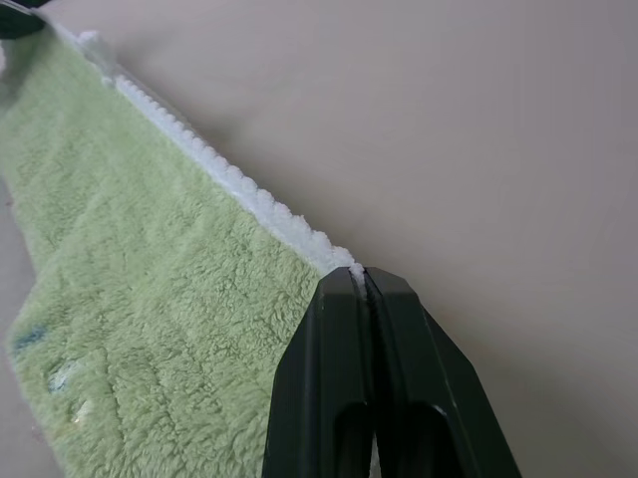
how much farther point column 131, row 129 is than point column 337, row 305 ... 10.7 cm
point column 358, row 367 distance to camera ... 6.1 cm
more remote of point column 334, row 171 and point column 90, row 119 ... point column 90, row 119
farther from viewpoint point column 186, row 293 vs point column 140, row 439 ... point column 186, row 293
